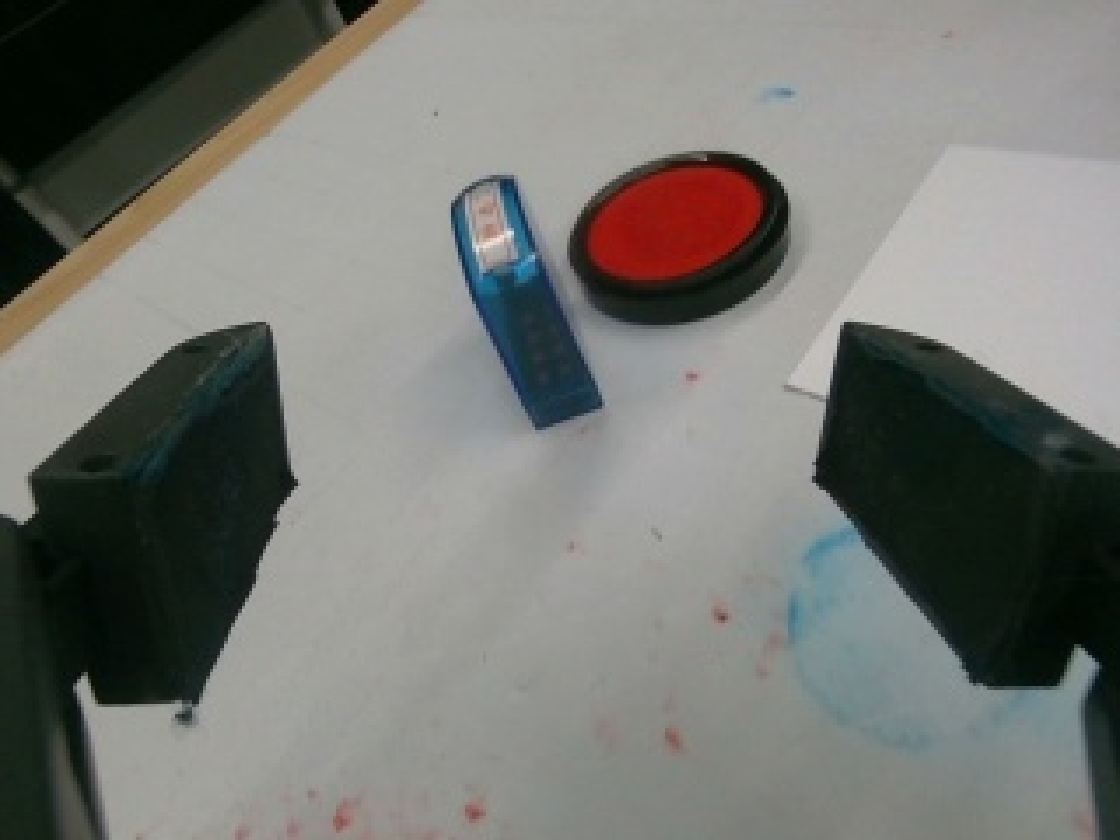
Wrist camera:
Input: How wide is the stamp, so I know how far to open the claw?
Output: Approximately 1.9 cm.
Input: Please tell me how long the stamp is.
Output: 6.8 cm end to end.
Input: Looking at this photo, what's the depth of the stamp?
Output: Somewhere near 18.9 cm.
